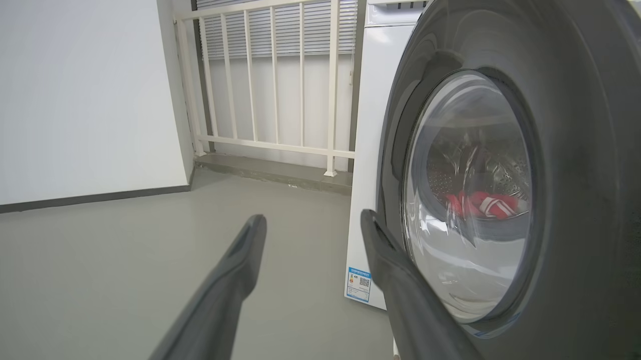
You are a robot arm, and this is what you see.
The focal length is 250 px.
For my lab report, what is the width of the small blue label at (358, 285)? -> Just about 7 cm.
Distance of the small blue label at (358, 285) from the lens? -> 64 cm, roughly.
